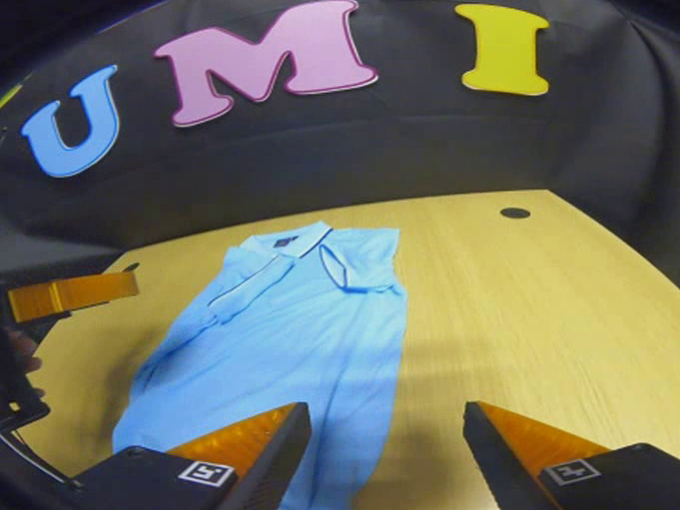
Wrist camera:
How far away does the spot at pixel 460,331 sit from the point where this was shot? Report lengths in cm. Digits only. -> 28.8
Depth to the spot at pixel 368,372, please. Report lengths in cm. Digits only. -> 26.8
what depth is the spot at pixel 565,393 at
Report lengths in cm. Digits only. -> 18.0
What's the camera's distance to the spot at pixel 572,296? Report lengths in cm. Digits only. -> 28.2
Guess how far the spot at pixel 505,353 is from the lens. Report lengths in cm. Digits only. -> 24.5
Determine whether the spot at pixel 346,90 is positioned farther from the camera than the spot at pixel 490,148. -> no
Please give distance of the spot at pixel 368,372 from the spot at pixel 490,148. Report lengths in cm. Digits only. -> 54.6
In the actual world, the spot at pixel 505,353 is how far from the spot at pixel 572,296? Report lengths in cm. Digits only. -> 14.0
